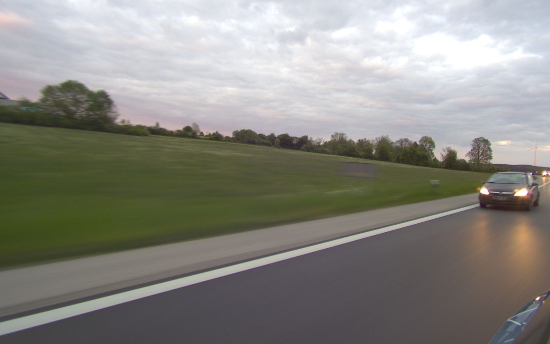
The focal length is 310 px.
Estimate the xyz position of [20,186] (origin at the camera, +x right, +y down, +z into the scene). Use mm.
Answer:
(-11448, 642, 13666)

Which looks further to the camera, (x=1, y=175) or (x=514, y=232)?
(x=1, y=175)

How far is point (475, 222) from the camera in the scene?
878 centimetres

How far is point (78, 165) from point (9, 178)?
727 centimetres

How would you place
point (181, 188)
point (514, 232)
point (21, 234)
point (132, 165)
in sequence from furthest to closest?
point (132, 165)
point (181, 188)
point (514, 232)
point (21, 234)

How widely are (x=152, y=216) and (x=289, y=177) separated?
64.6 feet

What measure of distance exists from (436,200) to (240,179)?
42.5 ft

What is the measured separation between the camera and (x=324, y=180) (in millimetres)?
24833

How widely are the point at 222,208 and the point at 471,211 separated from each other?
8.94 m

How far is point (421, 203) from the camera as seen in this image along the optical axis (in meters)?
13.5

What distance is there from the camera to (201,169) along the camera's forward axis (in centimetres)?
2795

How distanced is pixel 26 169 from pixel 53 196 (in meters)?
7.28

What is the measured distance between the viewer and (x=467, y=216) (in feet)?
33.5

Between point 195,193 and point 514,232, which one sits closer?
point 514,232

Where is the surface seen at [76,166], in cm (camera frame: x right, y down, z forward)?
(-1401, -37, 2150)

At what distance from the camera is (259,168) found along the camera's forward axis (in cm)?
3250

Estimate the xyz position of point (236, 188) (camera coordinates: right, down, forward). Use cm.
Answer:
(-223, 92, 1761)

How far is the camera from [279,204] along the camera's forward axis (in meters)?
10.7

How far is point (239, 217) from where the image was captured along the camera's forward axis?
899cm

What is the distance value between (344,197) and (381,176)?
26685 mm

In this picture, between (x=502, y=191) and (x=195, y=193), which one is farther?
(x=195, y=193)

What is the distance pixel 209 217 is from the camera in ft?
27.9

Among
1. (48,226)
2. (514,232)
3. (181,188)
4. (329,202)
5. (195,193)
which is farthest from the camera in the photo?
(181,188)
